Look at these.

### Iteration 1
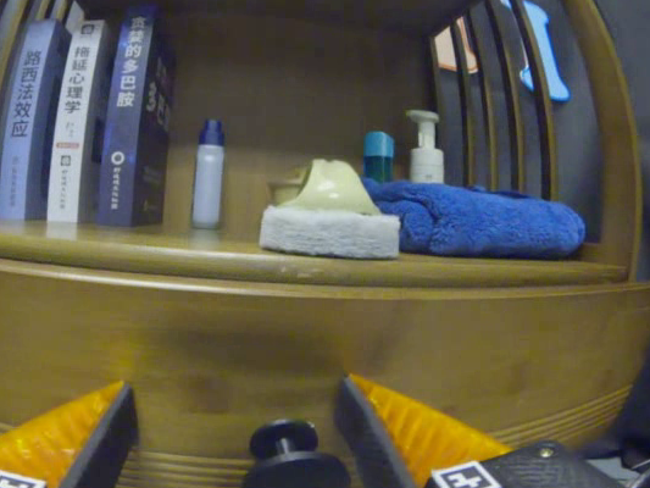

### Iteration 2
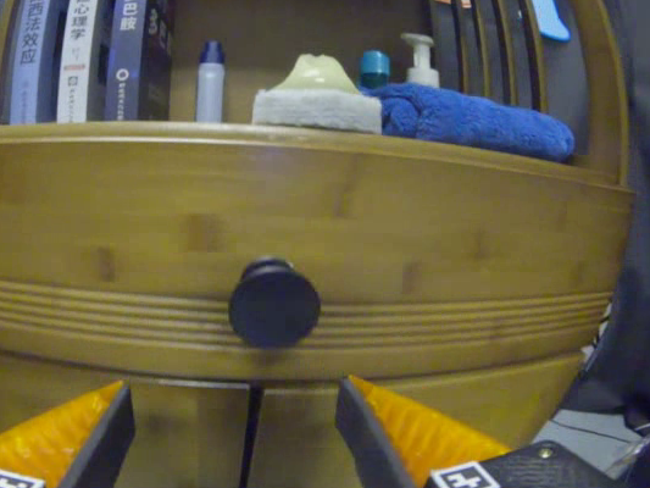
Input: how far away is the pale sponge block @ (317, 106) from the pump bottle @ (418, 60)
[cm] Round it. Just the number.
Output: 36
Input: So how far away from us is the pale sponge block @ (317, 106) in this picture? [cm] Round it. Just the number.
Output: 19
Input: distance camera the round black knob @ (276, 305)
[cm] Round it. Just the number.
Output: 16
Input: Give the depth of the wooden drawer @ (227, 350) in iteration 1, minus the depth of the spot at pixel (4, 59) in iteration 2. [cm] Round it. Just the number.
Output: -11
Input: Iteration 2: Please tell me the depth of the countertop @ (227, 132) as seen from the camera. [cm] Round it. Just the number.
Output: 18
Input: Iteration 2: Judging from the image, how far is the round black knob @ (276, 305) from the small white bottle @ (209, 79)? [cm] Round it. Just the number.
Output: 35
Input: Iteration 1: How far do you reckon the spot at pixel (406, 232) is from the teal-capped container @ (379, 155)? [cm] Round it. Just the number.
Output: 23
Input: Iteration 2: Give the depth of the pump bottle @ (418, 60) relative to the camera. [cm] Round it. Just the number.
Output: 46
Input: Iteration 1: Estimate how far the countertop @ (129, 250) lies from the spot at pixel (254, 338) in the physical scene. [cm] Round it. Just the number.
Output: 7
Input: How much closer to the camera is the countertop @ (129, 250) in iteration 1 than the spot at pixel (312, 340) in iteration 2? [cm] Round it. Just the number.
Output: 5
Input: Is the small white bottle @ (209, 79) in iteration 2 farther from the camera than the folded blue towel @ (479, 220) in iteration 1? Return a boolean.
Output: true
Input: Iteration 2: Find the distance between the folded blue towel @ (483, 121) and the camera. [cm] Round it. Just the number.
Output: 26
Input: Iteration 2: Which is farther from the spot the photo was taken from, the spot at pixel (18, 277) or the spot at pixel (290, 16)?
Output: spot at pixel (290, 16)
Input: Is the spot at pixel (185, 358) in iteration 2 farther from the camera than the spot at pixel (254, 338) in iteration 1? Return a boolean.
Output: true
